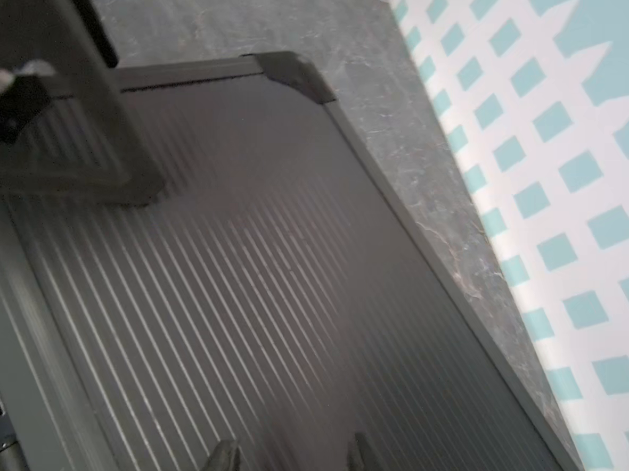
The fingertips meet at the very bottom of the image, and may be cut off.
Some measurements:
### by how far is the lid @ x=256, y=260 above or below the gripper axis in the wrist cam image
Up 0.019m.

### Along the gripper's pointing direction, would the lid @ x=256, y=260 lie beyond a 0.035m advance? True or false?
True.

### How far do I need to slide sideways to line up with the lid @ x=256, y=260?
Left 0.016m.

